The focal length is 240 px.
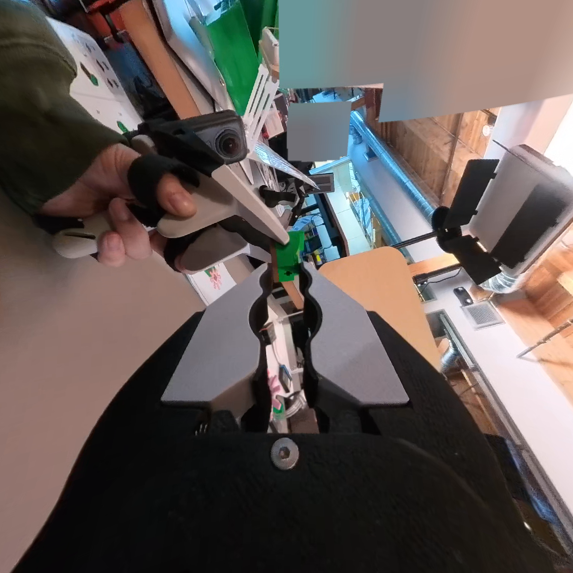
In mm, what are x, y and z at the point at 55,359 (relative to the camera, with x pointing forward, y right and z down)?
(159, -151, 48)

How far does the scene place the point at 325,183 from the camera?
1681 mm

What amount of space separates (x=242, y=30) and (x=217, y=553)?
2.688ft

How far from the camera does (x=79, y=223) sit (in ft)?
0.540

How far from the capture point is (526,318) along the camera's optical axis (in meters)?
3.314

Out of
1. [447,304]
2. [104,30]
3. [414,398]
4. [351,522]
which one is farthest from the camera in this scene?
[447,304]

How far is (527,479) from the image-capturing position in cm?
275.4

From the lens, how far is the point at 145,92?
35.1 centimetres

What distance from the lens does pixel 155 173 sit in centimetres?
14.2

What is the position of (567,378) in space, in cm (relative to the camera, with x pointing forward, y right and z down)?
(289.9, 337.5, 110.5)

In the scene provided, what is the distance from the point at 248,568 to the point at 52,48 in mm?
251

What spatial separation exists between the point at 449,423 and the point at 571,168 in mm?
2866

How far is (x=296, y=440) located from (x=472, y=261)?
0.878 m

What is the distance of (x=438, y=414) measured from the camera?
61 mm

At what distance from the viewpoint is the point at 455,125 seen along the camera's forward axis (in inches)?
148.07

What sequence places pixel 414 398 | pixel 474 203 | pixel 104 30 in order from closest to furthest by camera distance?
pixel 414 398 < pixel 104 30 < pixel 474 203

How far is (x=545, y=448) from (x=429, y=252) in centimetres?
282.2

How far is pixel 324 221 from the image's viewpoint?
2.691 m

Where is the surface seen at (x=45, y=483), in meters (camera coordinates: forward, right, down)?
(0.136, -0.136, 0.111)

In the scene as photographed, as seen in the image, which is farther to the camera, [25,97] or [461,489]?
[25,97]

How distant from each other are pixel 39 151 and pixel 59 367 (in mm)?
134

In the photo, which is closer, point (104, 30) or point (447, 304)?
point (104, 30)
